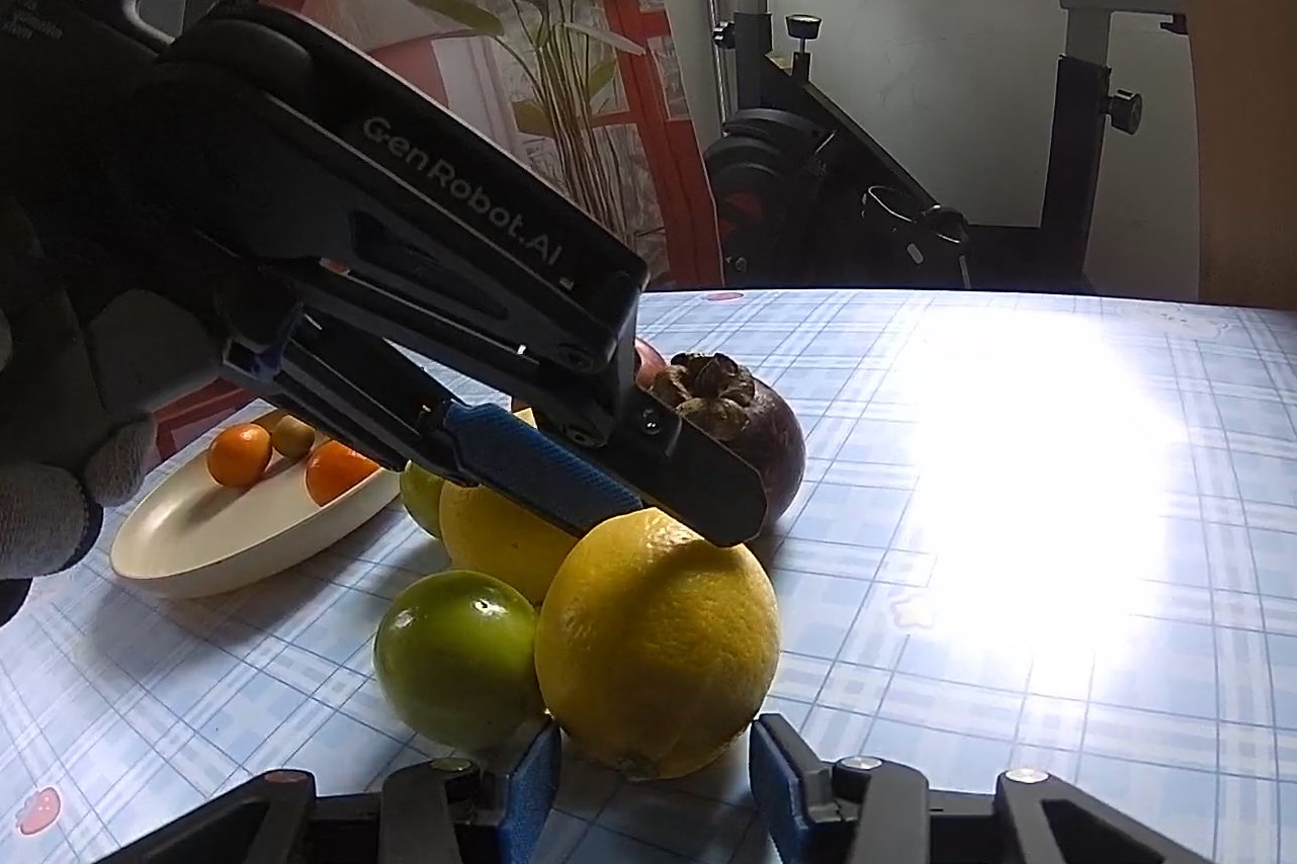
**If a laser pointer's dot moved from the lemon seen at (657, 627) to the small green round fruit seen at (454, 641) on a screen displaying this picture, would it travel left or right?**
left

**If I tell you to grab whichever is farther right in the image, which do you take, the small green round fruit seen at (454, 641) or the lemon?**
the lemon

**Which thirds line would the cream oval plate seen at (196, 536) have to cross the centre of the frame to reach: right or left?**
right

